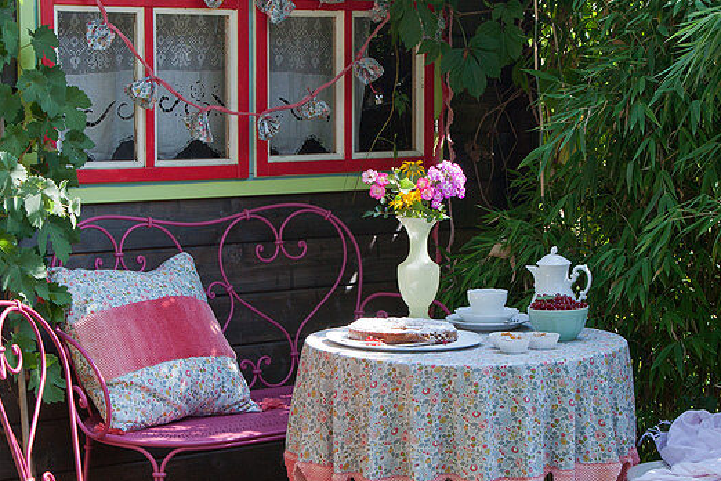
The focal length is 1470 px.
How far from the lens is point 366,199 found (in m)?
5.11

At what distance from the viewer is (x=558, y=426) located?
11.6 feet

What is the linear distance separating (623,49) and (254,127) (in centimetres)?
123

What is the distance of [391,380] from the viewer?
3517 millimetres

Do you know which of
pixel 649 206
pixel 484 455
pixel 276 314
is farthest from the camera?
pixel 276 314

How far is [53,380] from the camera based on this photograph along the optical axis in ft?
13.7

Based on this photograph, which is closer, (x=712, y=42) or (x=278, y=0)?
(x=712, y=42)

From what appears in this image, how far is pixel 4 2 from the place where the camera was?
420 centimetres

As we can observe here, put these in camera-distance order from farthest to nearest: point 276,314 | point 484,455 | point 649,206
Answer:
point 276,314 → point 649,206 → point 484,455

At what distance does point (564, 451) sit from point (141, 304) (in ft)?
4.83

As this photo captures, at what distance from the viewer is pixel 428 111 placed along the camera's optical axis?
17.2 ft

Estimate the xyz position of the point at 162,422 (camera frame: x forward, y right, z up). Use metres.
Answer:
(4.30, -0.58, -0.53)

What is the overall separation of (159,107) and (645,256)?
5.26 ft

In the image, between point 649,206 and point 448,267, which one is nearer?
point 649,206

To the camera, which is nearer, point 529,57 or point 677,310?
point 677,310

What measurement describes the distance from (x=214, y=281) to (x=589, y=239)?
1.21 m

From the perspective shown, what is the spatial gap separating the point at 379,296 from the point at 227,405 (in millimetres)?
780

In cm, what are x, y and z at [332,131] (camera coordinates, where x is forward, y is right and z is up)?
(507, -10, 37)

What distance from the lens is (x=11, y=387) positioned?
170 inches

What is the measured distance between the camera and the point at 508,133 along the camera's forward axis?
5.34 metres

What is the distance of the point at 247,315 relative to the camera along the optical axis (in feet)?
16.0

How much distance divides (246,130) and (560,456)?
1.79 meters

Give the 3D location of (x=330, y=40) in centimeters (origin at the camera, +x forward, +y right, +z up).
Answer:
(503, -10, 67)
